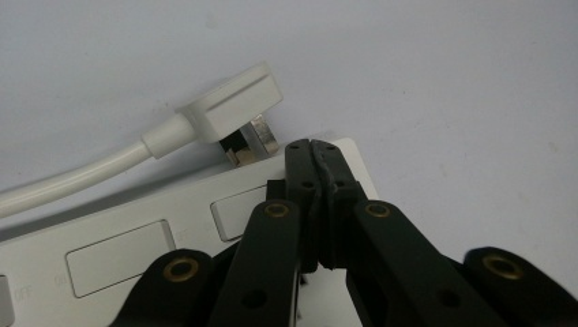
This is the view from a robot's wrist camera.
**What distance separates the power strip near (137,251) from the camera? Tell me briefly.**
The power strip near (137,251) is at a depth of 9cm.

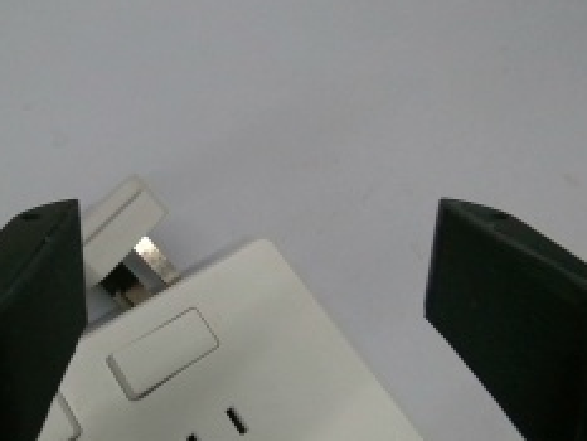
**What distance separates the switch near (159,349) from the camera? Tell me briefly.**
The switch near (159,349) is at a depth of 15cm.

